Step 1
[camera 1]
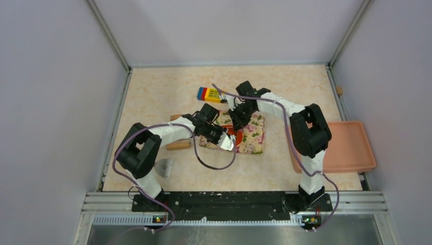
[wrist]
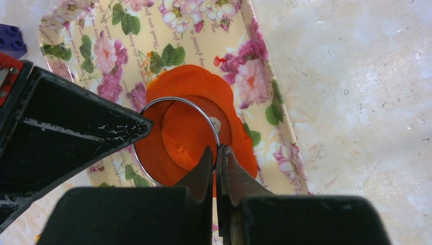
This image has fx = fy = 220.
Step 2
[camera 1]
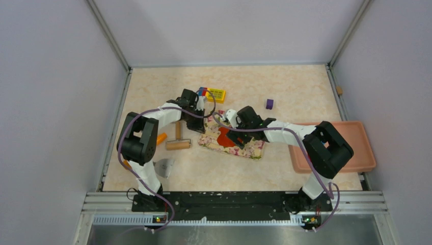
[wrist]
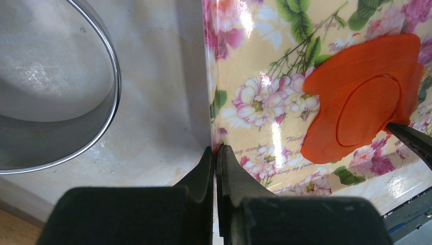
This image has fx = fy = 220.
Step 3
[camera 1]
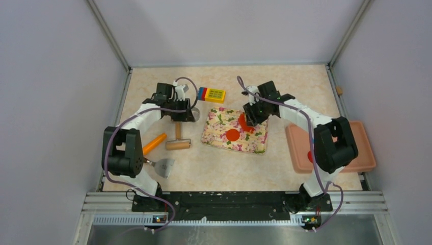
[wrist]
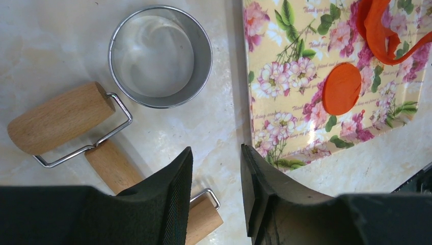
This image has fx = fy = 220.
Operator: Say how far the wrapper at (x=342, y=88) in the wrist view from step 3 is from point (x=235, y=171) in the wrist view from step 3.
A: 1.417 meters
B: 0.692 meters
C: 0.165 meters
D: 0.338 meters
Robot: C
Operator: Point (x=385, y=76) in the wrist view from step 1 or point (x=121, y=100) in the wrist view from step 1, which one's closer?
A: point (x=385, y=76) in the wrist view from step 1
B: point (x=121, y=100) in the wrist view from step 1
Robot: A
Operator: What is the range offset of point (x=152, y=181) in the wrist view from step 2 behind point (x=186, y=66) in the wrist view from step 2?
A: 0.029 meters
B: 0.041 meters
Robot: A
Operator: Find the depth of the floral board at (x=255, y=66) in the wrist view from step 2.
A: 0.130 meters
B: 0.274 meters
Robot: A
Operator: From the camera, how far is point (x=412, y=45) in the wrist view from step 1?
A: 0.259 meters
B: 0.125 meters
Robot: B
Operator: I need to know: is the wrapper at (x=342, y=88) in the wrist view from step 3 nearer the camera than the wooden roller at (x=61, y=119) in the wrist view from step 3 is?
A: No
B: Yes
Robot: A
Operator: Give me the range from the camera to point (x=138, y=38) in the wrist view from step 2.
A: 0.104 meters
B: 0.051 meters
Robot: A
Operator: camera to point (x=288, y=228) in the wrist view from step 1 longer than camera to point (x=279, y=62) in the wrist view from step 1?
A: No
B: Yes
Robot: A
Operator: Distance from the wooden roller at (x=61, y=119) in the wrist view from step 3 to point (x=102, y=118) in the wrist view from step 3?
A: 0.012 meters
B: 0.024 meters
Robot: B
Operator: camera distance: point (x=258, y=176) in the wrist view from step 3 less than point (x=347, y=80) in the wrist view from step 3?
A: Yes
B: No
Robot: A
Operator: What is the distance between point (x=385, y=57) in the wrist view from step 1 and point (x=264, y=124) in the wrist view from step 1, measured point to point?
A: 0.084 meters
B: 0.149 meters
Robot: A
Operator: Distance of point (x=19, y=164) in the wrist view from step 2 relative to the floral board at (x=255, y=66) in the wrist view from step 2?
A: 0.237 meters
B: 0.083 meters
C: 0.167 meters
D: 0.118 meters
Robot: D
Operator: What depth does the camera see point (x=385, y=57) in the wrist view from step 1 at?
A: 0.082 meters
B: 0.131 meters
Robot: B
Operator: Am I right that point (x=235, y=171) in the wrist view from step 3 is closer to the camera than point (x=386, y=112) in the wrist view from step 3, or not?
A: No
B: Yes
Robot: B
